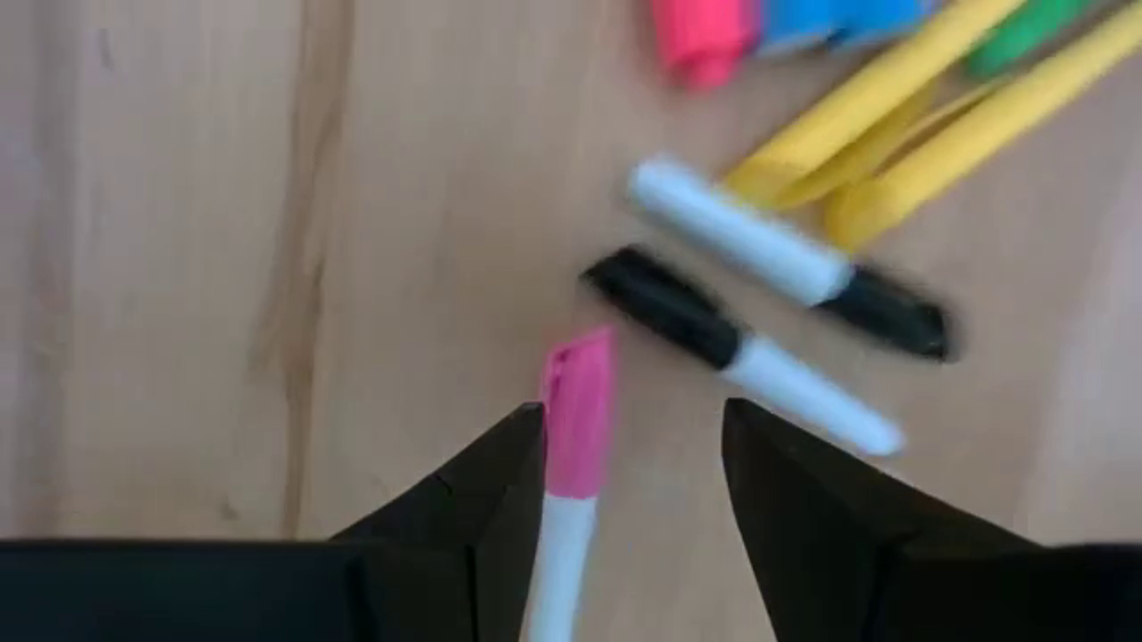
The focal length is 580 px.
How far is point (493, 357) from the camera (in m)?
0.130
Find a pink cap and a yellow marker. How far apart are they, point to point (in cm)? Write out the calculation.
Pink cap: pixel (577, 393), depth ≈ 13.1 cm
Yellow marker: pixel (889, 81), depth ≈ 12.3 cm
Gap across the image ≈ 9.5 cm
Depth gap = 13.1 - 12.3 = 0.8 cm
Straight-line distance = √(gap across the image² + depth gap²) = √(9.5² + 0.8²) = 9.5 cm
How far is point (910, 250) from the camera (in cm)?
14.0
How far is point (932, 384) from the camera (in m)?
0.148
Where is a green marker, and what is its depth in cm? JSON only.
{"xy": [1028, 34], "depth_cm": 12.8}
